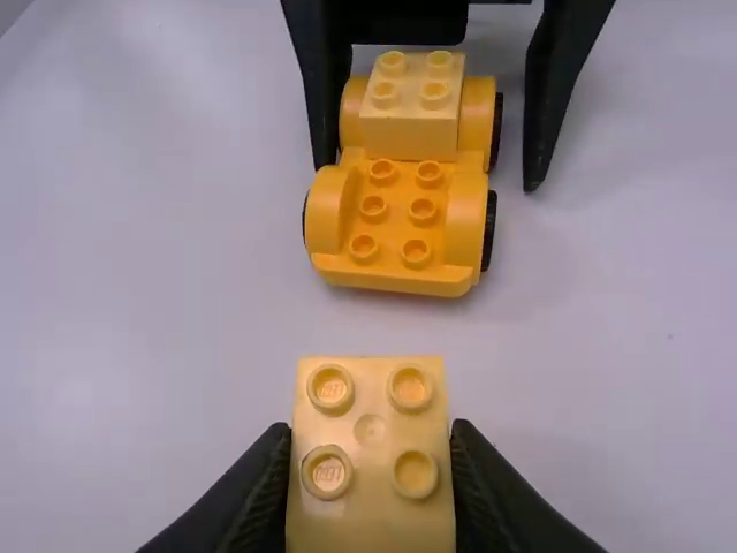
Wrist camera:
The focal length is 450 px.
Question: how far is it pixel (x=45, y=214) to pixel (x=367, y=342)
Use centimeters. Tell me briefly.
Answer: Roughly 16.2 centimeters.

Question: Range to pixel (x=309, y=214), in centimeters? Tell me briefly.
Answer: Roughly 14.0 centimeters.

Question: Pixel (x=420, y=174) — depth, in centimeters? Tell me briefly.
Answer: Roughly 15.2 centimeters.

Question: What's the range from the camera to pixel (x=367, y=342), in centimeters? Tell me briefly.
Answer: About 14.6 centimeters.

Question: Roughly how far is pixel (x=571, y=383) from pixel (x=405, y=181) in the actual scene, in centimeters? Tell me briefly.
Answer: I'd say 8.2 centimeters.

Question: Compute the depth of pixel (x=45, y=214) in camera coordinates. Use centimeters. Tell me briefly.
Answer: Somewhere near 20.0 centimeters.

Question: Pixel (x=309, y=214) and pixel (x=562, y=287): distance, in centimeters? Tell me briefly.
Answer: My estimate is 8.5 centimeters.

